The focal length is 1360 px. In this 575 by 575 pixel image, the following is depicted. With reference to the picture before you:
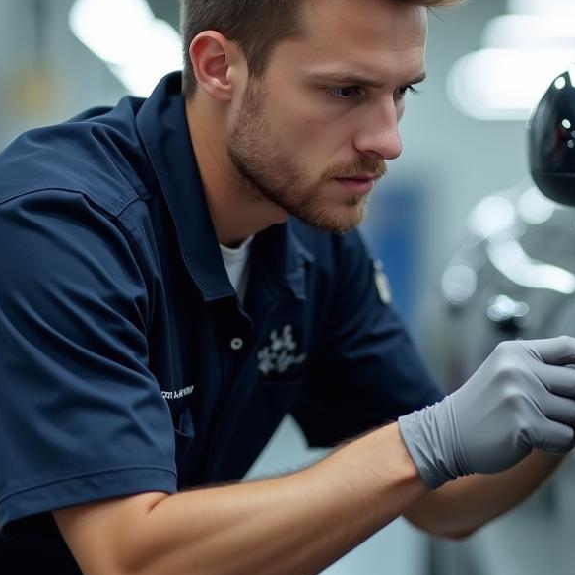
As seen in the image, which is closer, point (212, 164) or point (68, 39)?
point (212, 164)

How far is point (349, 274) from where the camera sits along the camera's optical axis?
195 cm

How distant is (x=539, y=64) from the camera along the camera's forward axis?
14438mm

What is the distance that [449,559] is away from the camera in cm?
268

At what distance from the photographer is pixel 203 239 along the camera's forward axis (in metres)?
1.61

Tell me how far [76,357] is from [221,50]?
0.47 metres

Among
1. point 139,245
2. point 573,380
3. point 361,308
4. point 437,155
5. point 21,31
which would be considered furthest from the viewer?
point 437,155

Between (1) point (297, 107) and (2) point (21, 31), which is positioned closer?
(1) point (297, 107)

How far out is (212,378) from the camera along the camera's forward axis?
5.42ft

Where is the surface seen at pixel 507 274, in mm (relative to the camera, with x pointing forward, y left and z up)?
(2203, -360, 22)

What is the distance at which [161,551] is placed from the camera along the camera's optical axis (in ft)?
4.12

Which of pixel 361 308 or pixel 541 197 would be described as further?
pixel 541 197

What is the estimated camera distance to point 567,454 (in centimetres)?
151

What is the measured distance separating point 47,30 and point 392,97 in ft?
32.5

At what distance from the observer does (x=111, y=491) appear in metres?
1.28

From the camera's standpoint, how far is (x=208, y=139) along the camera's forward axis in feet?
5.50

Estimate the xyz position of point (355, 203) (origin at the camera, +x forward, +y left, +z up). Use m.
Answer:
(1.59, -0.08, 0.10)

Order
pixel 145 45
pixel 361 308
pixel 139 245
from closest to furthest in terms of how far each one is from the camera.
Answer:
pixel 139 245 → pixel 361 308 → pixel 145 45

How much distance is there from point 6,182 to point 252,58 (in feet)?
1.09

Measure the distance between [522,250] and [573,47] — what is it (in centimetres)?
1252

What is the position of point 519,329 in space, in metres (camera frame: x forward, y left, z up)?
(1.95, -0.34, -0.06)

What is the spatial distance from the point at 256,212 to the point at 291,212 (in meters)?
0.10

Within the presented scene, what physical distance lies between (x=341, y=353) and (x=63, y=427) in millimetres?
709
